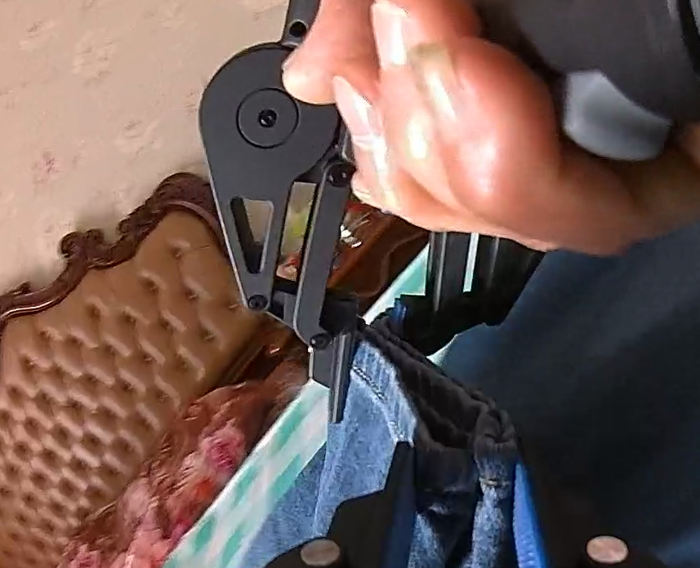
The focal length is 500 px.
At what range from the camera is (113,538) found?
1397 mm

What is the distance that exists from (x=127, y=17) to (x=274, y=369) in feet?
4.358

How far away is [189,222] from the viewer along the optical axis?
154.7 cm

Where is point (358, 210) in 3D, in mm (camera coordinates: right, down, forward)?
(19, -201, 1391)

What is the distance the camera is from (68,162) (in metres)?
1.545

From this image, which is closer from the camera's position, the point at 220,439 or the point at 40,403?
the point at 220,439

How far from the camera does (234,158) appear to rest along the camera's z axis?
160 mm

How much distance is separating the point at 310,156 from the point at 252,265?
4.8 centimetres

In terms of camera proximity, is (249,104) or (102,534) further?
(102,534)

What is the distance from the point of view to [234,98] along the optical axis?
15.1 cm

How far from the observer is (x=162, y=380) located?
5.341 ft

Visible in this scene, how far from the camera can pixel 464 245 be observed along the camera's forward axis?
195mm

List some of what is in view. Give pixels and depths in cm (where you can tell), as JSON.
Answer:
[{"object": "black ribbed waistband", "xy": [451, 408]}, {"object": "tufted brown headboard", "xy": [95, 383], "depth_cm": 161.3}]

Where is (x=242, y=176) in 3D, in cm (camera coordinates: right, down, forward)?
(-3.7, -3.6, 16.4)

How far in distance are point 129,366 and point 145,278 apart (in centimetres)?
30.7

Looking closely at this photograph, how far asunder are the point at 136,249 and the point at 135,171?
264mm

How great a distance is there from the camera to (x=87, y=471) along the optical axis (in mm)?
1667

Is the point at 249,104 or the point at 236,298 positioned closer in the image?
the point at 249,104
